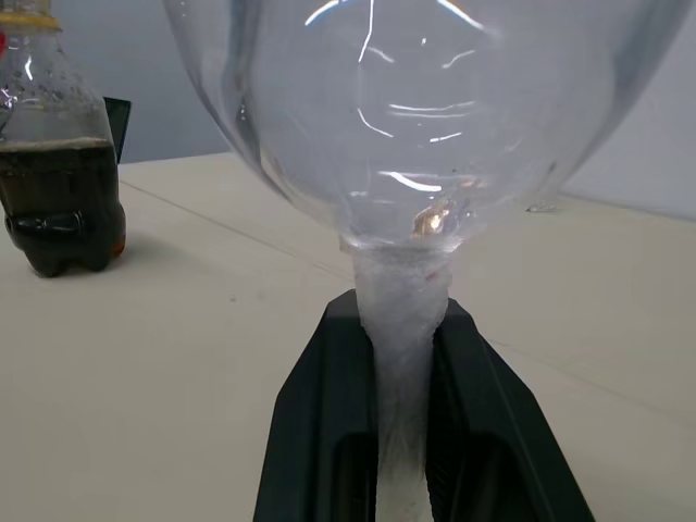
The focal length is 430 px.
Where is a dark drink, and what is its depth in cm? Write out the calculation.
Pixel: (59, 185)
Edges: (54, 141), (69, 264)
Size in the image = √((69 - 54)² + (264 - 141)²) = 124 px
Real size ≈ 7.6 cm
Depth = focal length × real size / size in the image = 430 × 7.6 / 124 = 26.4 cm
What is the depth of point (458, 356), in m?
0.067
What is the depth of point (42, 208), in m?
0.246
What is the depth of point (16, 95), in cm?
22.7
